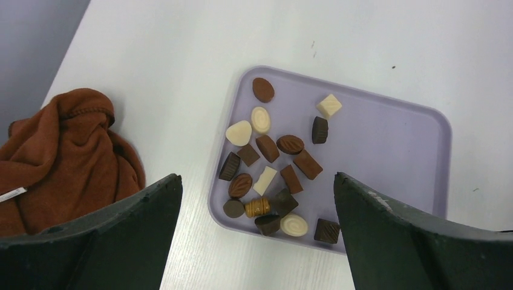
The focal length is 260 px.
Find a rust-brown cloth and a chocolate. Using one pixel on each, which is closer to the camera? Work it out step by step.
Rust-brown cloth: pixel (60, 145), depth ≈ 26.9 cm
Chocolate: pixel (266, 148), depth ≈ 32.6 cm
Compare the depths: 26.9 < 32.6
Closer: rust-brown cloth
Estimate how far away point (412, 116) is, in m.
0.373
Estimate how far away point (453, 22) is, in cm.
41.5
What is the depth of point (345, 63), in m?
0.383
